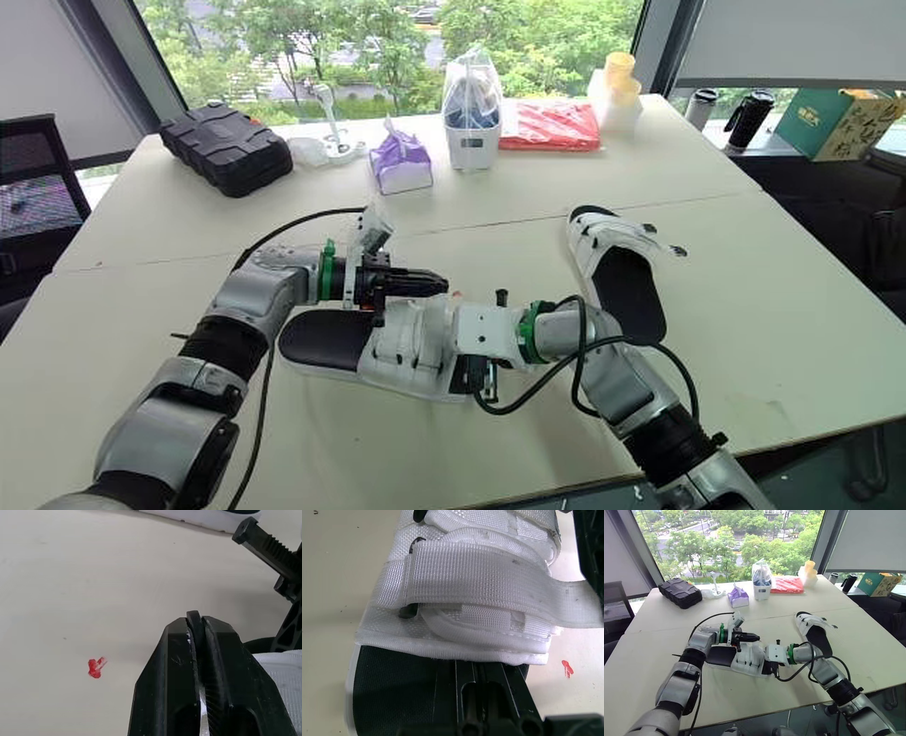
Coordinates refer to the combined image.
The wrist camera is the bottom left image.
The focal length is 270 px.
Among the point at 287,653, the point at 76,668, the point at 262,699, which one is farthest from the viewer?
the point at 76,668

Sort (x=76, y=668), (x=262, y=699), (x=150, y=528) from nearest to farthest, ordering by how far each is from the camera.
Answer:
1. (x=262, y=699)
2. (x=76, y=668)
3. (x=150, y=528)

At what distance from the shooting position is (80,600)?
19.8 centimetres

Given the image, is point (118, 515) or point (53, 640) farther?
point (118, 515)

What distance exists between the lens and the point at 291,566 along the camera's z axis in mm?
131

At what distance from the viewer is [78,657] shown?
171 mm

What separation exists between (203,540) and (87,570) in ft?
0.401

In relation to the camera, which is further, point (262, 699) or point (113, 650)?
point (113, 650)

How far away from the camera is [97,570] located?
220 mm

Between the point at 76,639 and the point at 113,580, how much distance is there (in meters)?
0.061

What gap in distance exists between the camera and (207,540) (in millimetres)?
267

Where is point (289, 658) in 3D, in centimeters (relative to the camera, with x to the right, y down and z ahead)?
(5.8, 1.5, 10.8)

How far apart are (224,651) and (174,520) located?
240 mm

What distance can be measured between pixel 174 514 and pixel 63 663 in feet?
0.619

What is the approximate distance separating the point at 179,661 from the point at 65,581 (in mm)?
162

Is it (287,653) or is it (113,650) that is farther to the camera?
(113,650)

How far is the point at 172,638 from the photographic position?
0.253 ft

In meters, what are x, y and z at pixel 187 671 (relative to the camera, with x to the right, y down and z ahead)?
(0.009, 0.012, 0.067)

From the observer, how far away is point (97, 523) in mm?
259

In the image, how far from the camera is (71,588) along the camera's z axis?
20.4 cm

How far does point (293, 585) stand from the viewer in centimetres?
14.1

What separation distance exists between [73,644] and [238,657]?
0.422ft

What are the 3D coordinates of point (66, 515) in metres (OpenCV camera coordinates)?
(-0.083, -0.106, 0.260)
